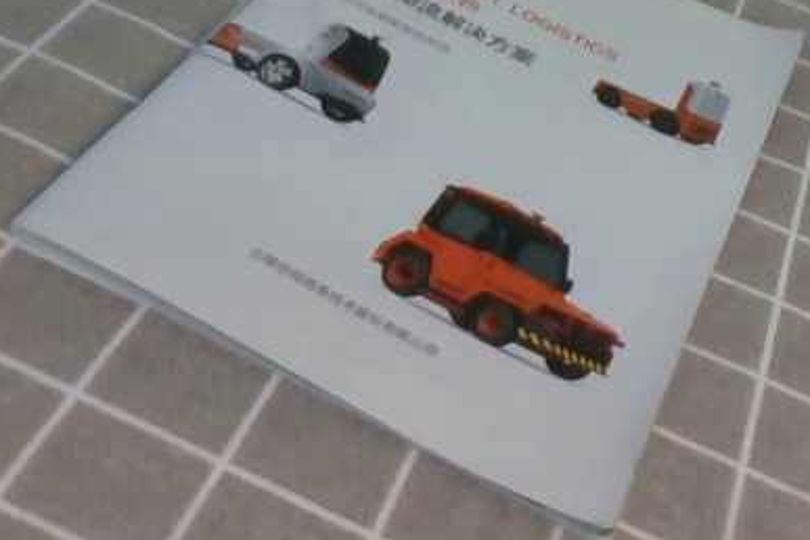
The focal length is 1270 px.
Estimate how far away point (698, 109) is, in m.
0.56
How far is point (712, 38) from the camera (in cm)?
60.0
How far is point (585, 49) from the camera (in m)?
0.57
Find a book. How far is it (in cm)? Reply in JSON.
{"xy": [442, 181], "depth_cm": 48.2}
